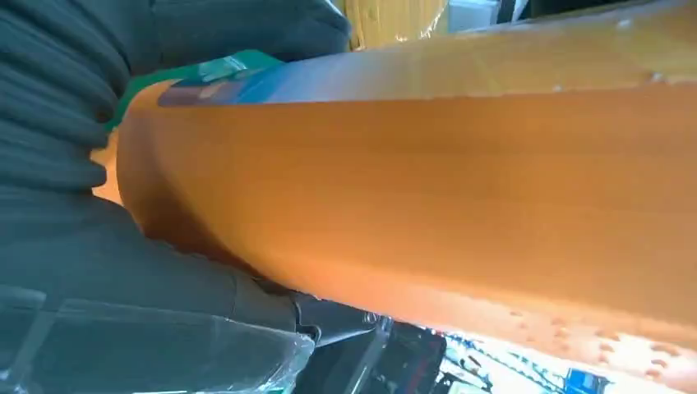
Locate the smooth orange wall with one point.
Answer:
(428, 181)

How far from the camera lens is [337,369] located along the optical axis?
0.743 meters

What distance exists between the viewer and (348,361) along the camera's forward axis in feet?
2.467
